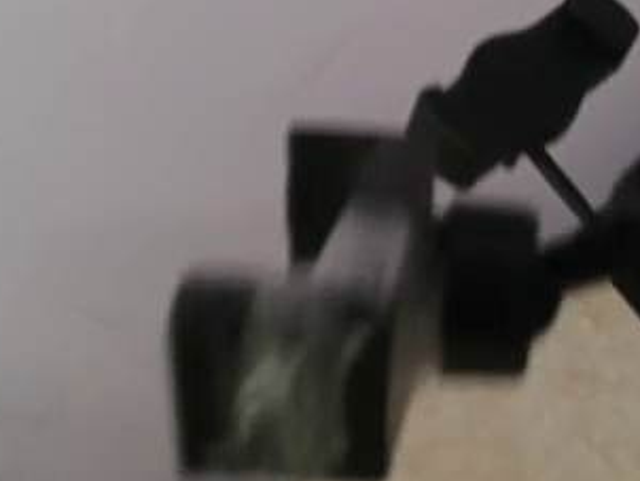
I want to know how far the clamp seen at 321,337 is from the camera. [cm] Use a full sentence.
From the viewpoint of this photo, the clamp seen at 321,337 is 11.8 centimetres away.
How far into the scene is pixel 518,196, counting from the camera? [cm] Use a full sentence.
The camera is separated from pixel 518,196 by 66.1 centimetres.
Let me know the depth of pixel 100,179. [cm] Use a full sentence.
The range from the camera to pixel 100,179 is 61.1 centimetres.
What's the depth of pixel 638,130 in this frame? [cm] Use a full sentence.
The z-distance from the camera to pixel 638,130 is 66.2 centimetres.
Could you estimate how far pixel 200,34 is from the camera? [cm] Use a full sentence.
The distance between the lens and pixel 200,34 is 59.4 centimetres.
Checking: how far is pixel 37,128 from my camera right now? [cm] Use a full sentence.
In this image, the depth of pixel 37,128 is roughly 59.5 centimetres.
Work out how far pixel 81,429 is from the camera's viewpoint. [cm] Use a full sentence.
The camera depth at pixel 81,429 is 66.1 centimetres.
the depth at pixel 119,448? [cm] Use a full sentence.
The camera depth at pixel 119,448 is 67.0 centimetres.
